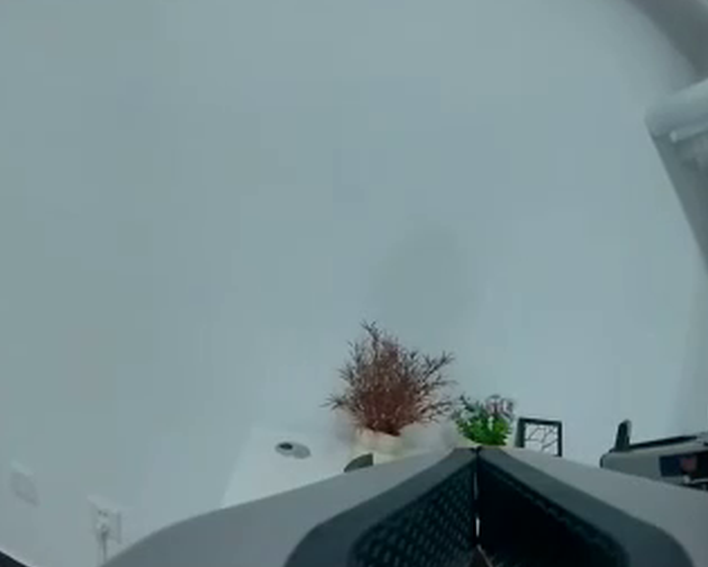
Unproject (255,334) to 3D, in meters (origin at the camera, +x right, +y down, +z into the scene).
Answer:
(-0.210, 0.104, 0.742)

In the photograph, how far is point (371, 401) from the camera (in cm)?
62.9

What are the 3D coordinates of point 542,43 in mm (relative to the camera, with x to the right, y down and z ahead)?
(536, -780, 828)

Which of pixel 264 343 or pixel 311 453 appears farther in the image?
pixel 264 343

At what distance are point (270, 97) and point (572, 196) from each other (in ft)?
2.736

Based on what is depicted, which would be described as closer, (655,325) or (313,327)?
(313,327)

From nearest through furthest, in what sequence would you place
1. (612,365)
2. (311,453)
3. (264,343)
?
1. (311,453)
2. (264,343)
3. (612,365)

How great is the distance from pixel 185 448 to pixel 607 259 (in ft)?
4.015

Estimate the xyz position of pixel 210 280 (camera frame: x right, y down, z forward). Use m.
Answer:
(-0.302, -0.007, 0.737)

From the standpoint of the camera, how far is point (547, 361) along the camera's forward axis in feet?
2.624

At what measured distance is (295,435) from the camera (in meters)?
0.723

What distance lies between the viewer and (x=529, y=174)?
2.651 ft

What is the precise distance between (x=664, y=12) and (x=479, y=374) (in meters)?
1.920

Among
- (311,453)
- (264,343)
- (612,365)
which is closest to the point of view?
(311,453)

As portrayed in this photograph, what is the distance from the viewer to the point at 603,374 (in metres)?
0.817

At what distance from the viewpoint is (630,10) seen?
0.882 metres

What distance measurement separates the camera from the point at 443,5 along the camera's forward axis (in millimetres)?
801

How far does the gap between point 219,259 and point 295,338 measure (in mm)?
228

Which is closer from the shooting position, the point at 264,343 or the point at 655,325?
the point at 264,343

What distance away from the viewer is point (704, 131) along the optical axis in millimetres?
756

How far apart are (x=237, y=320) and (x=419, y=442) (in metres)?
0.500

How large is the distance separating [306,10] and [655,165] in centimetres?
123.8

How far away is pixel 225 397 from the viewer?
0.735m
